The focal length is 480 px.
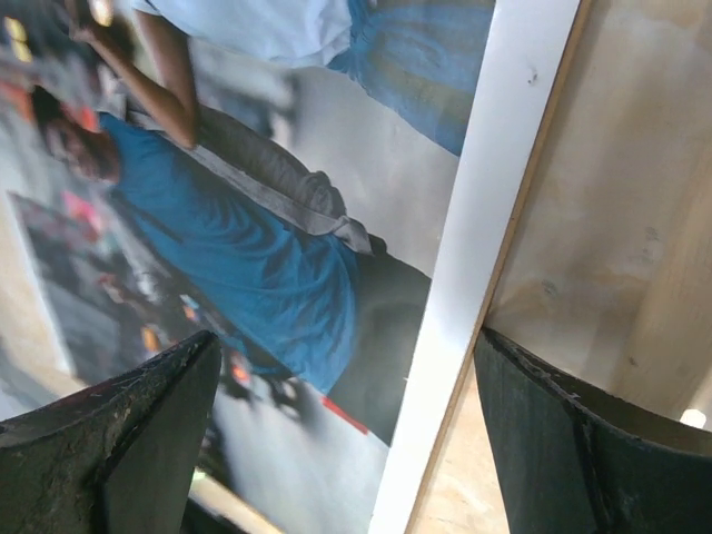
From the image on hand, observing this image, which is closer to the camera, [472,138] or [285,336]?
[472,138]

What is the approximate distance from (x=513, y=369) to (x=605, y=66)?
2.68 inches

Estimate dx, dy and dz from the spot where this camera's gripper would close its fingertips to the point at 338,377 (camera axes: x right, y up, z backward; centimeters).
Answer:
(-0.4, -2.5, -5.3)

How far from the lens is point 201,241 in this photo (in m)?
0.218

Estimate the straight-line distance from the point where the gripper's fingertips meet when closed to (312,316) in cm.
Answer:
4.8

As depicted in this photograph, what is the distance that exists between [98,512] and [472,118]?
112mm

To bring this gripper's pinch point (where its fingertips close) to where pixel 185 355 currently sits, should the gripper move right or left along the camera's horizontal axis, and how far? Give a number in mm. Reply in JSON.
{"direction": "left", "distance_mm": 39}

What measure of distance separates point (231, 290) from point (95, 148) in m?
0.096

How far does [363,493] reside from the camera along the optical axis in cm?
23.6

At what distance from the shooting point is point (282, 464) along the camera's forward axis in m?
0.274

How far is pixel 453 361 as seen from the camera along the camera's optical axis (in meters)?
0.157

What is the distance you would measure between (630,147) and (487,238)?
0.040 meters

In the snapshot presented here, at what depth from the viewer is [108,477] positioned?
0.081m

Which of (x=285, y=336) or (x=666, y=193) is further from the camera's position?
(x=285, y=336)

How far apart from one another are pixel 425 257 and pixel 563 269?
39mm

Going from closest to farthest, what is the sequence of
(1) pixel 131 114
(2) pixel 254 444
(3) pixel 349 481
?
(1) pixel 131 114, (3) pixel 349 481, (2) pixel 254 444

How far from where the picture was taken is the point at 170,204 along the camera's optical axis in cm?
21.8

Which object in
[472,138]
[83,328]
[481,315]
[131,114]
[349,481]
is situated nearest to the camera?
[472,138]

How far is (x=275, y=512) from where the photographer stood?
0.312 m

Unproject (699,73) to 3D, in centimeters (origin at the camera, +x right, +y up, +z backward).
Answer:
(6.5, 3.7, -9.0)

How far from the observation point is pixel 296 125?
155mm

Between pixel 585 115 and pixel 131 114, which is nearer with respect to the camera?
pixel 585 115

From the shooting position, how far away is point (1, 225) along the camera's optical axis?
354 mm

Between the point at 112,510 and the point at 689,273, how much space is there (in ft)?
0.417

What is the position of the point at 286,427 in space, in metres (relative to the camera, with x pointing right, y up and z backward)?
(-0.036, -0.084, -0.250)

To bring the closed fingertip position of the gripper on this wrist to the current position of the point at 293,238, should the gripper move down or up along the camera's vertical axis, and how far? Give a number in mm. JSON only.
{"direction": "up", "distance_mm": 32}

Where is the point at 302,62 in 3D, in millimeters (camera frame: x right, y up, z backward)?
(-16, 60, -142)
